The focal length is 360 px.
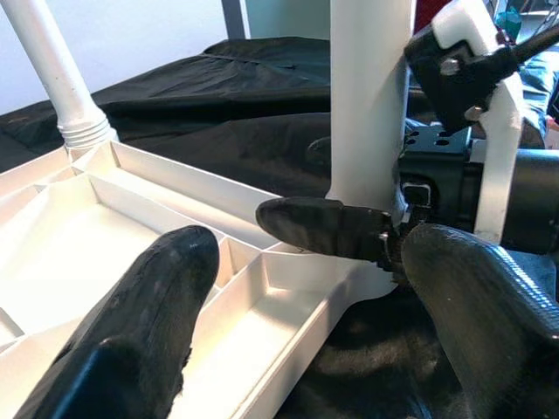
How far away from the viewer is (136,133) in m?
0.466

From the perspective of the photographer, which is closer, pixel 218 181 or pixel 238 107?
pixel 218 181

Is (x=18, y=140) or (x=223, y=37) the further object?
(x=223, y=37)

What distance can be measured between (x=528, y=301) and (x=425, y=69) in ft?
0.348

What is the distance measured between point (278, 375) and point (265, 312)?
0.057 meters

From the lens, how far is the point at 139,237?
28.9 cm

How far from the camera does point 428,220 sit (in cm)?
15.7

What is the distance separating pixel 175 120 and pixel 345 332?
0.369 meters

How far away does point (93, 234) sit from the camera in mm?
300

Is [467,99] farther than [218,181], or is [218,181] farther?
[218,181]

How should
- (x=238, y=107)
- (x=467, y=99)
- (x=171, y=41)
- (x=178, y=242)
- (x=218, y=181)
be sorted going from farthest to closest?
1. (x=171, y=41)
2. (x=238, y=107)
3. (x=218, y=181)
4. (x=467, y=99)
5. (x=178, y=242)

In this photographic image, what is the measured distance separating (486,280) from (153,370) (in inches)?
2.54

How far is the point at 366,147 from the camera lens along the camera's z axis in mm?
169

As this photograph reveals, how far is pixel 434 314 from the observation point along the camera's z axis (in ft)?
0.288

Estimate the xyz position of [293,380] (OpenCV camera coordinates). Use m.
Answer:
(0.005, 0.085, 0.175)

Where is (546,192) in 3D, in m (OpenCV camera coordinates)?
(0.101, -0.007, 0.135)

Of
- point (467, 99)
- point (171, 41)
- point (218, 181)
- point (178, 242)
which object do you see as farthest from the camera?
point (171, 41)

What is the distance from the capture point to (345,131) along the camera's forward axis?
0.562ft

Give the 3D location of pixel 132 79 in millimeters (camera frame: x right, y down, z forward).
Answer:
(-296, -257, 696)

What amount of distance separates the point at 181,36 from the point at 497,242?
34.28 inches

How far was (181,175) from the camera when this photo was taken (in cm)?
32.5

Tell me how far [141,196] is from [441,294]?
0.831 ft

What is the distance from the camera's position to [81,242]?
0.294m
